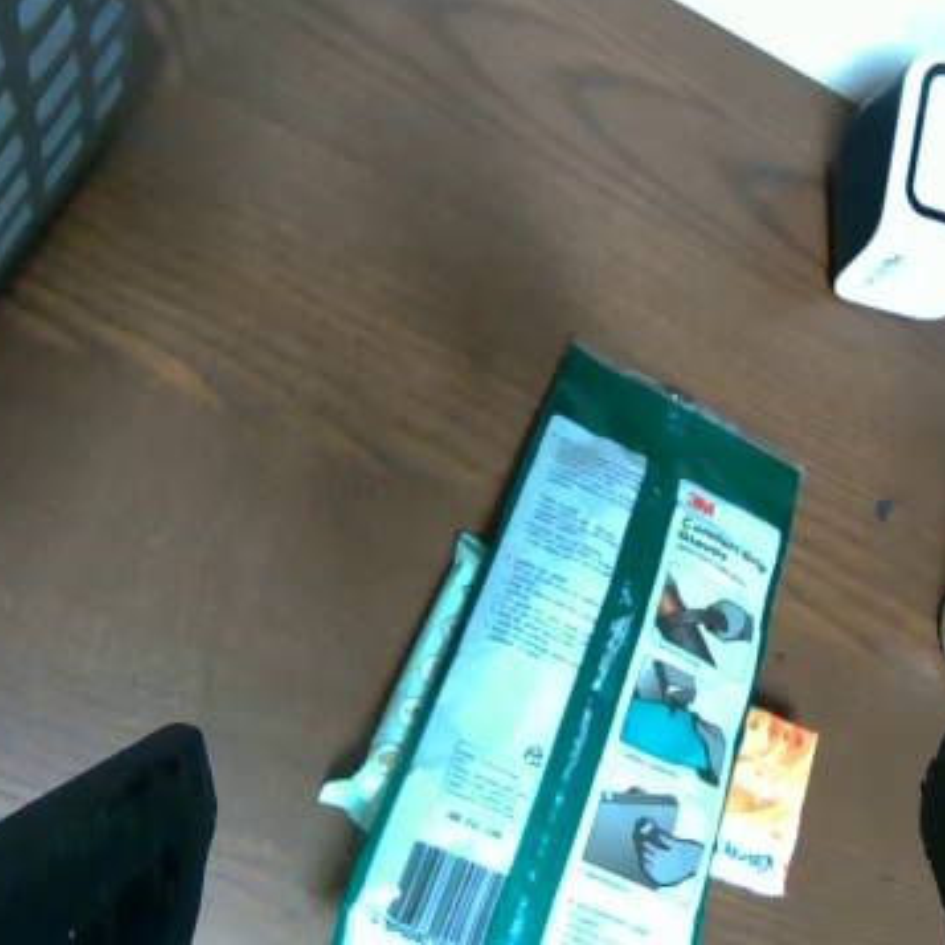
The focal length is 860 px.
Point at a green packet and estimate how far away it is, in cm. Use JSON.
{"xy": [546, 824], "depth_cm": 32.6}
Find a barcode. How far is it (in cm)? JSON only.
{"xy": [446, 888], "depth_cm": 30.8}
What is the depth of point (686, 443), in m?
0.43
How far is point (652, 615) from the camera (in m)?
0.38
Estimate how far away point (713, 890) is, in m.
0.39
